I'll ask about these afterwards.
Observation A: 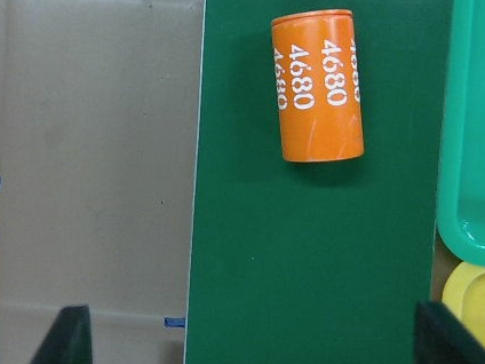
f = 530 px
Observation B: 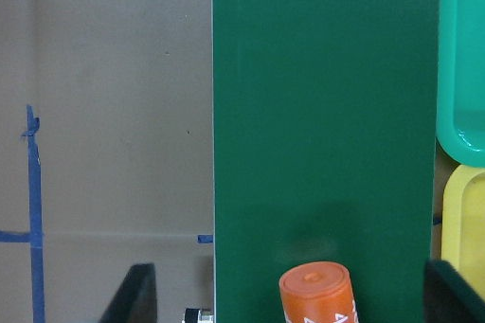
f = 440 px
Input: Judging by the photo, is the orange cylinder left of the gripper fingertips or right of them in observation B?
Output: right
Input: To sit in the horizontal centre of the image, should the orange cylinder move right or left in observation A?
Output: left
